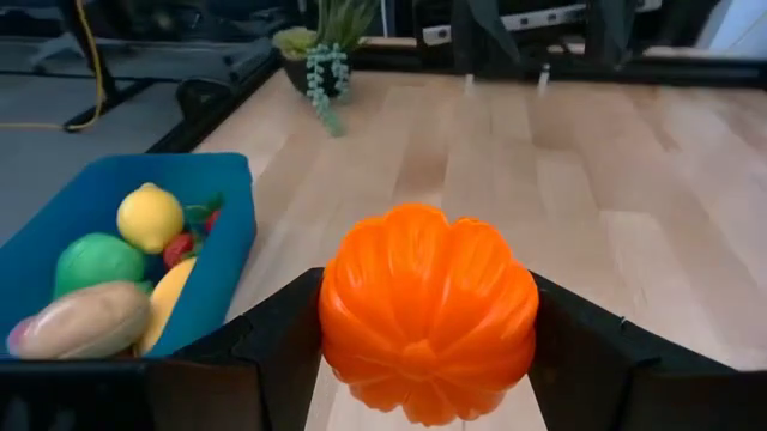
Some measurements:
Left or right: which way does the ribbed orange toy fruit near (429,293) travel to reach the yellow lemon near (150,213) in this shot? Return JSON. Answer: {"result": "left"}
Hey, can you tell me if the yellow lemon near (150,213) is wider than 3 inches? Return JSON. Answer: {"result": false}
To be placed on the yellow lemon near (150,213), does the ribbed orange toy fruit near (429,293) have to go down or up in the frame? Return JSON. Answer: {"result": "up"}
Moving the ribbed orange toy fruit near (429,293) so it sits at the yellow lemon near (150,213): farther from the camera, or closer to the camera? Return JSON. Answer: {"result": "farther"}
